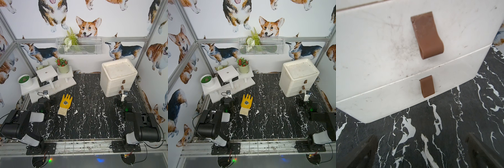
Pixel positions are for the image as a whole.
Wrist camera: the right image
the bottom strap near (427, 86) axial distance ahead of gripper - 7.3 centimetres
